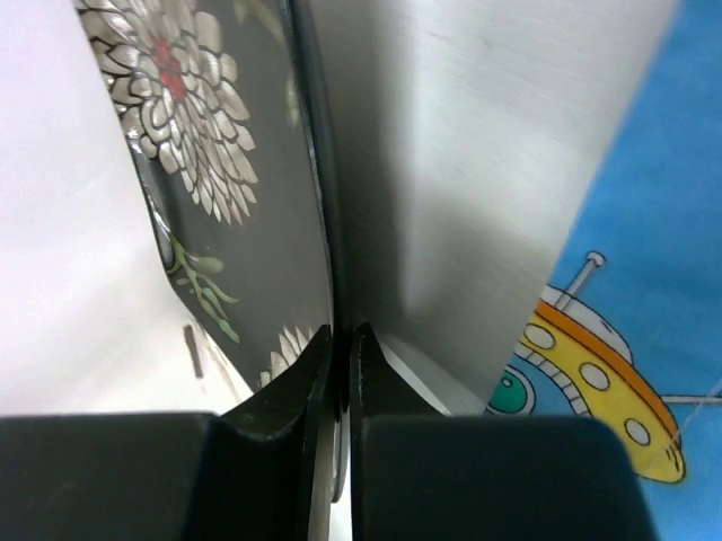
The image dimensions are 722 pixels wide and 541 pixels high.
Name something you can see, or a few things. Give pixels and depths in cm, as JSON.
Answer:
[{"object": "floral plate", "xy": [227, 225], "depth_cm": 18.7}]

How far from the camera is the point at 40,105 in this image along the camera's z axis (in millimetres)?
287

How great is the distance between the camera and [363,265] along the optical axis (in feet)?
0.457

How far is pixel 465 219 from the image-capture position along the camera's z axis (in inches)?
3.78

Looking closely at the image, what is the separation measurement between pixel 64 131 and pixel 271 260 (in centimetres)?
23.5

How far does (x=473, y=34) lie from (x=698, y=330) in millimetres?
61

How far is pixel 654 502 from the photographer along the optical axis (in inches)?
3.09

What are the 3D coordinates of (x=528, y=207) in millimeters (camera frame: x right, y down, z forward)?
(30, -12, 81)

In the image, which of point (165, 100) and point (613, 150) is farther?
point (165, 100)

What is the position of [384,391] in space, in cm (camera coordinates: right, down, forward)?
(0.4, 2.3, 8.8)

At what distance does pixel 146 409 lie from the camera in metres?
0.524

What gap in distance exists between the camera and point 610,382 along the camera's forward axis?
78 millimetres

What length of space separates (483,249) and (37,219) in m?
0.357

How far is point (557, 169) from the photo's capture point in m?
0.074

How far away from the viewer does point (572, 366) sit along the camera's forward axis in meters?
0.084

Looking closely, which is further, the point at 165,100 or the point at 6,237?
the point at 6,237

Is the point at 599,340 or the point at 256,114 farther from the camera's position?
the point at 256,114

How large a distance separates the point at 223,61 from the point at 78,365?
1.326 feet
